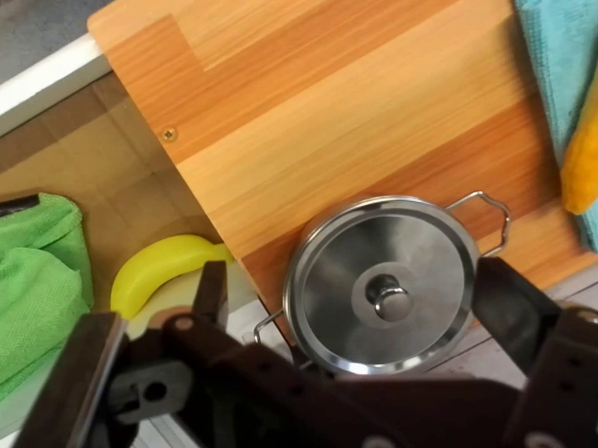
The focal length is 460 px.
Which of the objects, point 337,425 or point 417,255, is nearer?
point 337,425

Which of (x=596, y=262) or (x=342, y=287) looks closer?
(x=342, y=287)

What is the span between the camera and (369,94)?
23.0 centimetres

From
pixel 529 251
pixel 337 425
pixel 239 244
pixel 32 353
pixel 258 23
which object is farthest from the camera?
pixel 32 353

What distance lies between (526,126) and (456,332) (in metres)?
0.114

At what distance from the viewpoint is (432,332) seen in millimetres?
228

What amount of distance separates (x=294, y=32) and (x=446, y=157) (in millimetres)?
101

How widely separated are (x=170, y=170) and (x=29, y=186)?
94mm

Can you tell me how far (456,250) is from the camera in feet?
0.700

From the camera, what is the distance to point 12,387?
315mm

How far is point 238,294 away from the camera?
0.882 feet

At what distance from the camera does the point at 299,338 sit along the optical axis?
227 millimetres

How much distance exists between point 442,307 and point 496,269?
83mm

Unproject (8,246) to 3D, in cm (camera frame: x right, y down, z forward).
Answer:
(-19.6, 1.5, 29.9)

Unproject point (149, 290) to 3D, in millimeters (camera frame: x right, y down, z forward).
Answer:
(-108, 48, 325)

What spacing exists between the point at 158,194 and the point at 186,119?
0.114 metres

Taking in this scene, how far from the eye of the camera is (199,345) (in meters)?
0.102

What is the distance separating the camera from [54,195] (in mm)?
301

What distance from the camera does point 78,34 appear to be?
70.0 centimetres

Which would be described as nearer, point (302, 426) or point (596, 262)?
point (302, 426)

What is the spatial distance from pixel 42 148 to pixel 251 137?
15.7cm

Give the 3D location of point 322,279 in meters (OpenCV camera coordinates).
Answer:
(0.011, 0.026, 0.220)

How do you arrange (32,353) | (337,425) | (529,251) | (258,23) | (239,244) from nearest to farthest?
1. (337,425)
2. (258,23)
3. (239,244)
4. (529,251)
5. (32,353)
